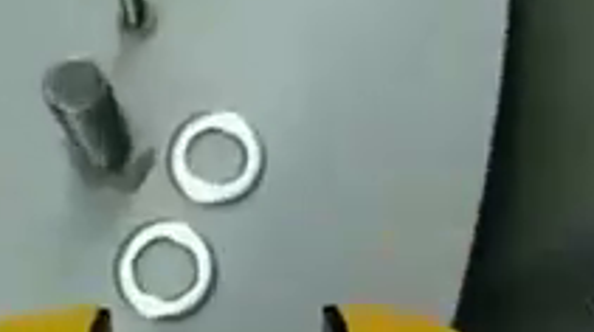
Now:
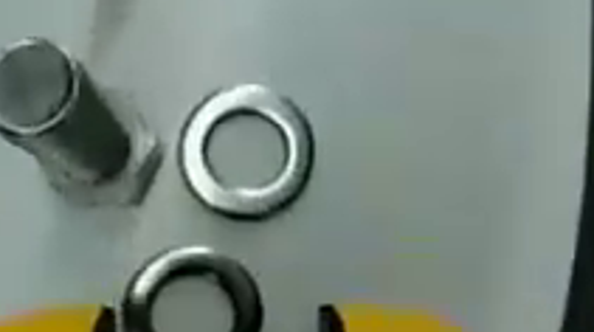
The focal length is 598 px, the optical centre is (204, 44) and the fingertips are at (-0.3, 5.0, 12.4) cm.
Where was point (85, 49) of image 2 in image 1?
[107, 77]
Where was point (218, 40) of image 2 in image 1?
[209, 82]
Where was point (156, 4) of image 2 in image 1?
[163, 51]
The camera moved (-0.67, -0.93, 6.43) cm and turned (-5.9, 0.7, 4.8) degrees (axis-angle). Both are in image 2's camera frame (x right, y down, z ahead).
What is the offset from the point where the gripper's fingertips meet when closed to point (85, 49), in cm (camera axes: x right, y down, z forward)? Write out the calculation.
In image 1: (107, 77)
Lens distortion: small
Corrected for the turn = (107, 77) rotated by (5.9, -0.7, -4.8) degrees = (100, 24)
Shift in y = 24 - 49 = -25 px
Pixels from centre = 24 - 44 = -20 px
Depth = (focal length * move down - pixels from centre * move ahead) / shift = (598 * (-0.93) - (-20) * 6.43) / (-25) = (-556.14 - (-128.6)) / (-25) = -427.54 / (-25) = 17.1 cm
Right of the camera = (x - centre x) * depth / focal length = (85 - 204) * 17.1 / 598 = -3.4 cm
Down from the camera = (y - centre y) * depth / focal length = (49 - 44) * 17.1 / 598 = 0.1 cm
From the fingertips = (right, down, depth) - fingertips = (-3.4, 0.1, 17.1) - (-0.3, 5.0, 12.4) = (-3.1, -4.9, 4.7) cm
Between the fingers? no
